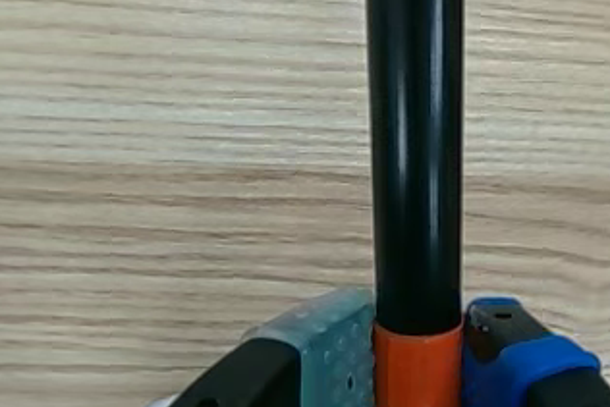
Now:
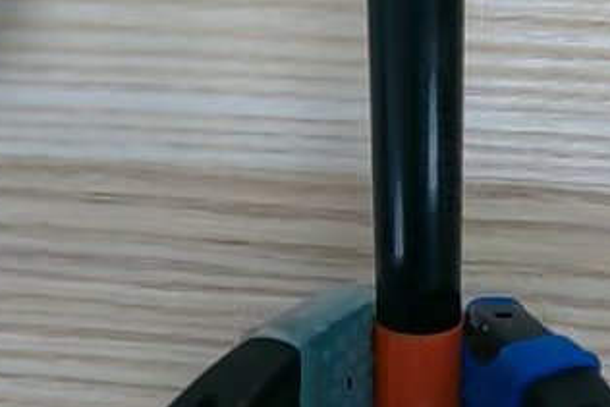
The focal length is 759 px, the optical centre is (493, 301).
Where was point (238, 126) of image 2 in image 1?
[27, 124]
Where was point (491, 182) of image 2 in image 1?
[248, 166]
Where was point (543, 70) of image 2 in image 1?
[282, 77]
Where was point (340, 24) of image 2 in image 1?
[114, 41]
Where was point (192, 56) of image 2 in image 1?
out of view
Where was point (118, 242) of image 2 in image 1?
out of view
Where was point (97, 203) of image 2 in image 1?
out of view
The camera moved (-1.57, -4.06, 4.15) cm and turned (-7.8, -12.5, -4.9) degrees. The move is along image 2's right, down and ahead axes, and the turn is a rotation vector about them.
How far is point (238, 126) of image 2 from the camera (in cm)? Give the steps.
In image 1: (27, 124)
Lens distortion: too large to triangulate
Depth by eye ≈ 15.0 cm
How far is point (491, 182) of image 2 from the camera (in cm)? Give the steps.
In image 1: (248, 166)
Lens distortion: small
Corrected for the turn = (248, 166) rotated by (7.8, 12.5, 4.9) degrees = (433, 51)
Parallax in y = 51 - 182 = -131 px
Pixels from centre = 51 - 301 = -250 px
Depth = (focal length · move down - pixels from centre · move ahead) / parallax = (759 · (-4.06) - (-250) · 4.15) / (-131) = (-3081.54 - (-1037.5)) / (-131) = -2044.04 / (-131) = 15.6 cm
